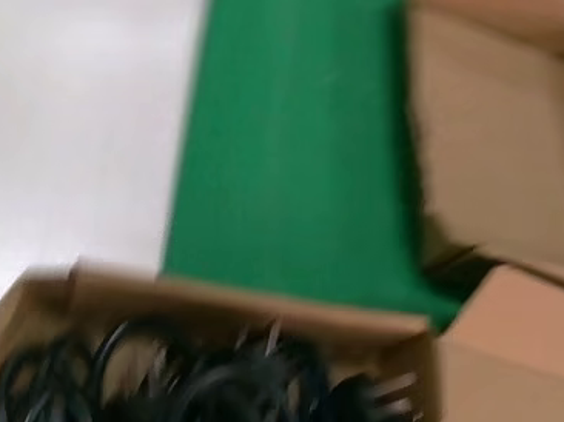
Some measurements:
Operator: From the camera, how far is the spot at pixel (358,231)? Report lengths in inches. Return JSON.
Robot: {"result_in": 15.2}
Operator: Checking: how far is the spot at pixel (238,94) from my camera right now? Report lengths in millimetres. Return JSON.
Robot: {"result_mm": 395}
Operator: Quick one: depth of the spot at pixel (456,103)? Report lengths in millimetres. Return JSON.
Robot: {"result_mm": 468}
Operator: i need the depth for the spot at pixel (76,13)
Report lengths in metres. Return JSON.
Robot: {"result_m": 0.379}
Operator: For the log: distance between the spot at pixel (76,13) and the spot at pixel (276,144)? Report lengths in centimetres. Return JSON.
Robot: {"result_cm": 15.5}
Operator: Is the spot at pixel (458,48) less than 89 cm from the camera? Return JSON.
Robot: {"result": true}
